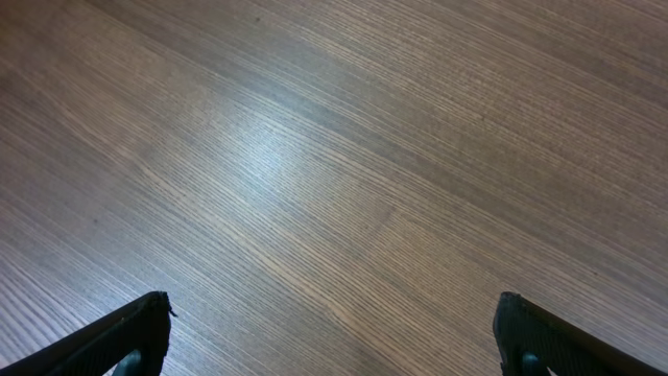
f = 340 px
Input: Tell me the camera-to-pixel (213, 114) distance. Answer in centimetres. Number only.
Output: 29.8
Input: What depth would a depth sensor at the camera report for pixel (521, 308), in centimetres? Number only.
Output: 8.3
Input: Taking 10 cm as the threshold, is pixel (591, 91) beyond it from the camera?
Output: Yes
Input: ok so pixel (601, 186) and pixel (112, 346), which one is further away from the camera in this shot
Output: pixel (601, 186)
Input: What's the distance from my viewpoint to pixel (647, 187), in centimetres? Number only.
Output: 26.0
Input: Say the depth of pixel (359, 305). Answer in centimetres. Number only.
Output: 26.5
